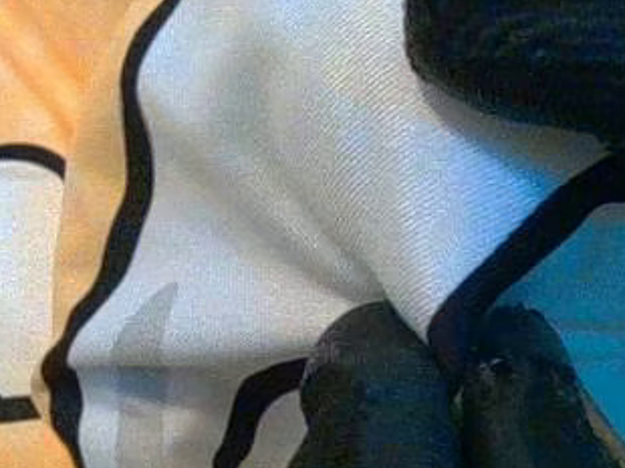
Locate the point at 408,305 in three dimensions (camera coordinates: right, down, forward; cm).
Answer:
(1.0, 0.7, 8.3)

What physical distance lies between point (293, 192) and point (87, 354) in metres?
0.067

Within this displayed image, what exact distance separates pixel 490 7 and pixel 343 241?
3.4cm

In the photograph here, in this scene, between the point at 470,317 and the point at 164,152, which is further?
the point at 164,152

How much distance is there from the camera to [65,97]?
267 mm

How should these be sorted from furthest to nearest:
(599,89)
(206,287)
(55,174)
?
(55,174) → (206,287) → (599,89)

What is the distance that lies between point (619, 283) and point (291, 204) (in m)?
0.049

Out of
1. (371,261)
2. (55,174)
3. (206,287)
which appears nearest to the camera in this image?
(371,261)

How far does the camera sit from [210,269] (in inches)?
5.08

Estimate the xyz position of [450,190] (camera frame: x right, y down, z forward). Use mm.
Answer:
(13, -4, 78)

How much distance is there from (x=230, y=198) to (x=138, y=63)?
0.110 feet

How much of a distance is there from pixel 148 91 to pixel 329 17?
0.048 m

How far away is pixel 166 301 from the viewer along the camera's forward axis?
0.450ft

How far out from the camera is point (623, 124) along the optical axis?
7.0 cm

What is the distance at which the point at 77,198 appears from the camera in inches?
6.54

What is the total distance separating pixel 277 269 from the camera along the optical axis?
0.378 feet

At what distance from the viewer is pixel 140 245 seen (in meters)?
0.145

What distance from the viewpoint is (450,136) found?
0.079m

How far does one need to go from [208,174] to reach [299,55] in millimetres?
32

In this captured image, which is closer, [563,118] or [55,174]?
[563,118]

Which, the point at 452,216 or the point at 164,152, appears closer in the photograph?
the point at 452,216

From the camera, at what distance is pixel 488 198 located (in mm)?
76

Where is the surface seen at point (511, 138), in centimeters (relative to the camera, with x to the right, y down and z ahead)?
(1.9, -0.9, 7.7)
